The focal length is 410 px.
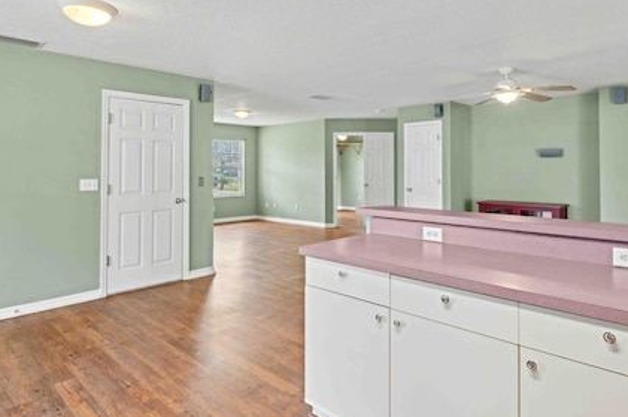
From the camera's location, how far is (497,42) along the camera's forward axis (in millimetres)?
3503

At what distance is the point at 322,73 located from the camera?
15.6ft

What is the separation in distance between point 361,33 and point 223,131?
22.7 feet

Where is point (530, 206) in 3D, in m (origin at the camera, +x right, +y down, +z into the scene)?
(3.46, -0.05, 6.39)

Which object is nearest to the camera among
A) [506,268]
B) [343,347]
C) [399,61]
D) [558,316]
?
[558,316]

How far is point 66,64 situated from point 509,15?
3.97m

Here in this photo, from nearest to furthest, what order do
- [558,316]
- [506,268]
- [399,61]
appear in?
[558,316] < [506,268] < [399,61]

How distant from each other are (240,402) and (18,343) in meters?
1.99

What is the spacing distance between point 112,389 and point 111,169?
2456 mm

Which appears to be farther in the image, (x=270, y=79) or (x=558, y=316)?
(x=270, y=79)

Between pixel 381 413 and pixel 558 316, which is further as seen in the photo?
pixel 381 413

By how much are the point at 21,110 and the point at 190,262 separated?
7.44ft

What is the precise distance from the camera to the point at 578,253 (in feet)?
5.70

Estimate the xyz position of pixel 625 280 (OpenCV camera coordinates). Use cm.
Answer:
(111, 26, 143)

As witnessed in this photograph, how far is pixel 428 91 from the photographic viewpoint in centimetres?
579

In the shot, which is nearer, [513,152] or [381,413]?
[381,413]

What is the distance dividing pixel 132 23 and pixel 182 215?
7.53ft

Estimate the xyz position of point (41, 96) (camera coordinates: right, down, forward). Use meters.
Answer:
(-2.51, -1.05, 3.83)

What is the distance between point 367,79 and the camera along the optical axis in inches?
199

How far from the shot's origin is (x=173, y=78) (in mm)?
4698

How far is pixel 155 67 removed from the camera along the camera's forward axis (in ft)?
14.6

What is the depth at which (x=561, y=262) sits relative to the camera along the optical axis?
67.8 inches

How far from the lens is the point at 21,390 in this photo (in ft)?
8.40
